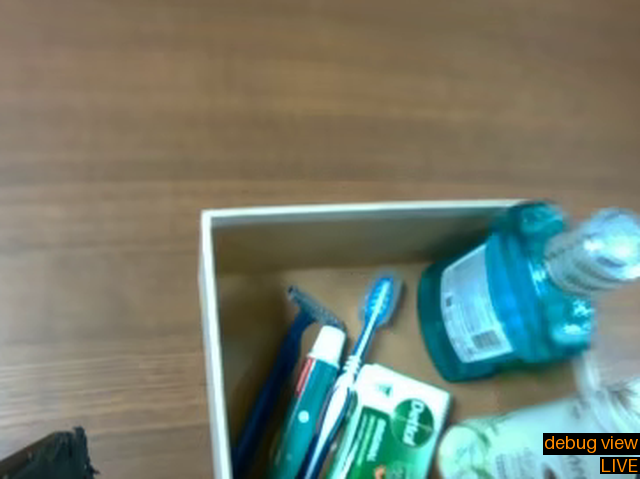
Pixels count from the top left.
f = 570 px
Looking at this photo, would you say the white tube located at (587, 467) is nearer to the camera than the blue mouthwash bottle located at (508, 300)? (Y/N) Y
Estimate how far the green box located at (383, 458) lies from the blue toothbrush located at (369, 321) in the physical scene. 8.4 cm
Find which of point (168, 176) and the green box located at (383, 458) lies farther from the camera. point (168, 176)
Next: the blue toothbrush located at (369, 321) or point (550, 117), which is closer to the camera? the blue toothbrush located at (369, 321)
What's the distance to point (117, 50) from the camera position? 40.3 cm
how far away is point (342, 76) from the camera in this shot 43.7 cm
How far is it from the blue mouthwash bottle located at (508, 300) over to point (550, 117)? 25.8 cm
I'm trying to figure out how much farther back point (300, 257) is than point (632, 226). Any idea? 12.2 cm
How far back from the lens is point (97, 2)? 41.3 cm
